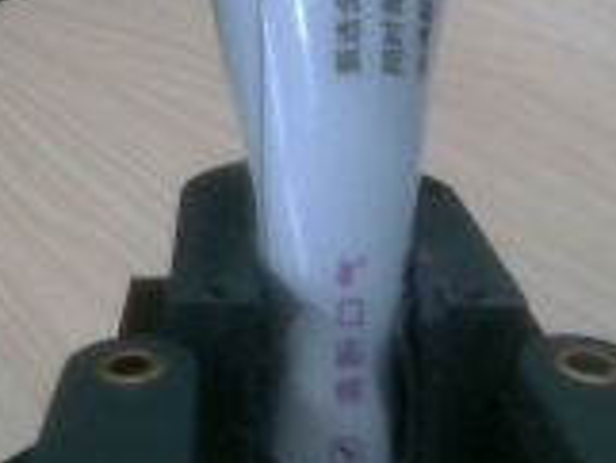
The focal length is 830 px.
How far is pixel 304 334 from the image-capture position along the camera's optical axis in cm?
8.1

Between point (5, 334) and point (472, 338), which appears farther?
point (5, 334)

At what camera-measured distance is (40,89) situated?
40.0cm

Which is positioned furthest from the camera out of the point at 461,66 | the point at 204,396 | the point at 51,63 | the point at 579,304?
the point at 51,63

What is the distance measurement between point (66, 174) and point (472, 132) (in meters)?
0.17

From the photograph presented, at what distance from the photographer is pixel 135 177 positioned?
1.137ft

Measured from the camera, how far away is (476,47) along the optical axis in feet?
1.25

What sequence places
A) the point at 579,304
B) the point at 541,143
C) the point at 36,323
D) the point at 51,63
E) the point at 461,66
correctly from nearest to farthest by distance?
the point at 579,304
the point at 36,323
the point at 541,143
the point at 461,66
the point at 51,63

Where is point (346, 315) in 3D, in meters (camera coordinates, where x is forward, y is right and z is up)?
(0.081, 0.003, -0.008)

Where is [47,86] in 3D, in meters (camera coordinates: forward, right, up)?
(0.401, -0.130, 0.072)

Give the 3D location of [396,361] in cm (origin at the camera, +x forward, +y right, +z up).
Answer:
(8.4, 0.8, -1.3)

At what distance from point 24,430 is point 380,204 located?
224mm

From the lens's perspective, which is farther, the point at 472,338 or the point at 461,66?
the point at 461,66

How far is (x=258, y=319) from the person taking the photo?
0.08 m

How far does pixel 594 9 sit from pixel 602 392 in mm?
356

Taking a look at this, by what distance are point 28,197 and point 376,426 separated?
293 millimetres

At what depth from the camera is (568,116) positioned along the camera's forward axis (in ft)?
1.12

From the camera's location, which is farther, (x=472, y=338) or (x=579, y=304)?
(x=579, y=304)

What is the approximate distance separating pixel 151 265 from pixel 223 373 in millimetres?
240

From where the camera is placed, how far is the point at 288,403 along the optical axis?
0.271ft

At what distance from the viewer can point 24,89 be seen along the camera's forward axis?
0.40 meters

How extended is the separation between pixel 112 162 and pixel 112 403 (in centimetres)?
30.1

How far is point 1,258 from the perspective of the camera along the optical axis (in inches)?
12.71
